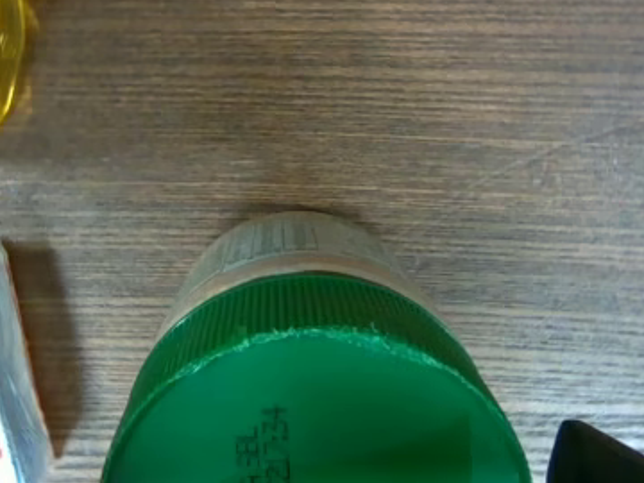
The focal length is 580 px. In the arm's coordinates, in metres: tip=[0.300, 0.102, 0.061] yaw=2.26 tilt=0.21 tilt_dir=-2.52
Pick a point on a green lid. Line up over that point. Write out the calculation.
Green lid: pixel (317, 442)
Going straight down, the gripper lands at: (268, 447)
Error right in the image ≈ 0.007 m
Error up in the image ≈ 0.007 m
Image right, in the arm's axes = (cos(yaw), sin(yaw)) = (cos(2.26), sin(2.26)) = (-0.636, 0.772)
Image up, in the arm's axes = (-sin(yaw), cos(yaw)) = (-0.772, -0.636)
Move = error right · image right + error up · image up = 0.007 · (-0.636, 0.772) + 0.007 · (-0.772, -0.636) = (-0.010, 0.001) m
Target = tip + move = (0.300, 0.102) + (-0.010, 0.001) = (0.290, 0.103) m
Distance to move = √((-0.010)² + 0.001²) = 0.010 m
Lined up before the move (within 0.02 m)? 0.010 < 0.02, so yes
